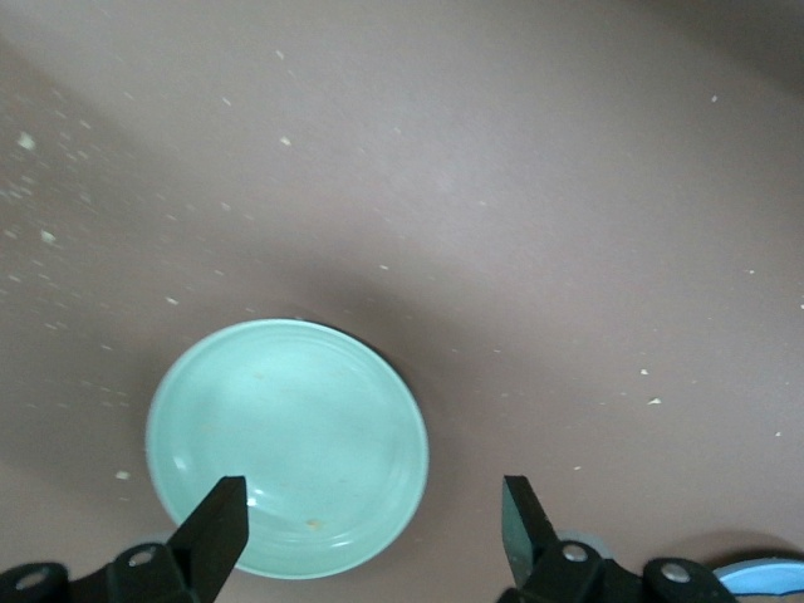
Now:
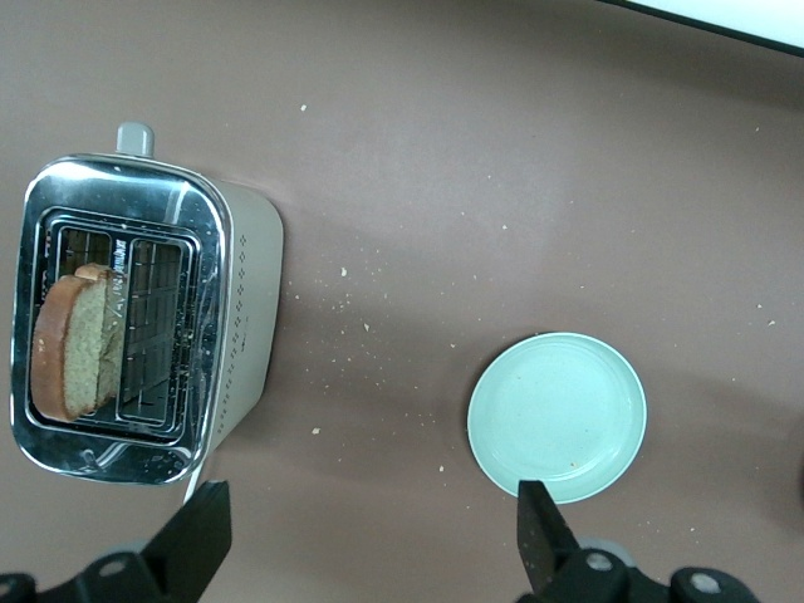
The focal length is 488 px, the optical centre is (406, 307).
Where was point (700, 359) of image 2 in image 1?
[536, 425]
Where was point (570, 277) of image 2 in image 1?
[370, 246]
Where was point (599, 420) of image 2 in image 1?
[364, 471]
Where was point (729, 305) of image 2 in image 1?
[599, 358]
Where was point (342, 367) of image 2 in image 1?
[2, 287]
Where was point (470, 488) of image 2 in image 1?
[160, 512]
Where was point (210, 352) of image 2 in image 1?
out of view
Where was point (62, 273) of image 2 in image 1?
out of view
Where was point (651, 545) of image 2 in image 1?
out of view
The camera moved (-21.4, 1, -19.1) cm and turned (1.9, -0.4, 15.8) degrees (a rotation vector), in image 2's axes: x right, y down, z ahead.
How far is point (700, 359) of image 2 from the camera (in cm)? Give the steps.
Same point in image 1: (536, 425)
Lens distortion: small
Without the rotation = (536, 425) rotated by (-1.9, 0.4, -15.8) degrees = (570, 401)
Shift in x = 570 - 700 = -130 px
Pixels from centre = 570 - 406 = 164 px
Depth = (focal length * move right - pixels from centre * move ahead) / shift = (488 * (-21.4) - 164 * (-19.1)) / (-130) = (-10443.2 - (-3132.4)) / (-130) = -7310.8 / (-130) = 56.2 cm
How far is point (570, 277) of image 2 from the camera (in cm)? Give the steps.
Same point in image 1: (370, 246)
Lens distortion: small
Without the rotation = (370, 246) rotated by (-1.9, 0.4, -15.8) degrees = (361, 274)
Shift in x = 361 - 570 = -209 px
Pixels from centre = 361 - 406 = -45 px
Depth = (focal length * move right - pixels from centre * move ahead) / shift = (488 * (-21.4) - (-45) * (-19.1)) / (-209) = (-10443.2 - 859.5) / (-209) = -11302.7 / (-209) = 54.1 cm
